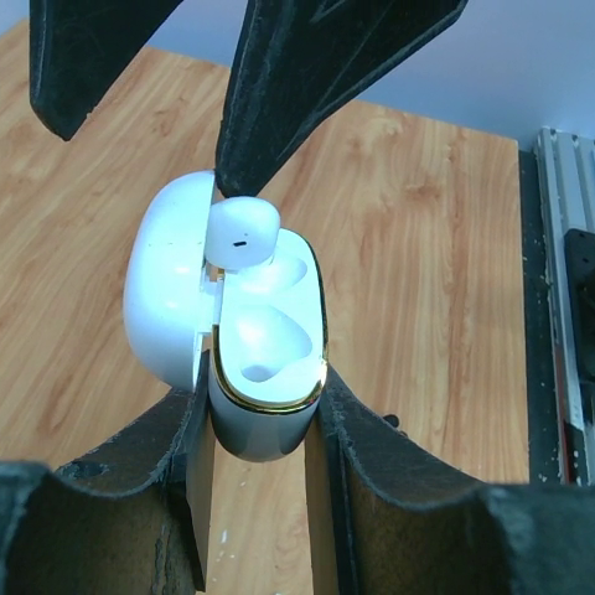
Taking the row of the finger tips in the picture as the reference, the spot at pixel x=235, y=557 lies below it.
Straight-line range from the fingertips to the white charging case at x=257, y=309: 4.5 cm.
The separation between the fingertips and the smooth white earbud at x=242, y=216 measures 5.5 cm.
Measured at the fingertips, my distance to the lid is 6.3 cm.
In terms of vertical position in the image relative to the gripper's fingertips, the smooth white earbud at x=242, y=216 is further up.
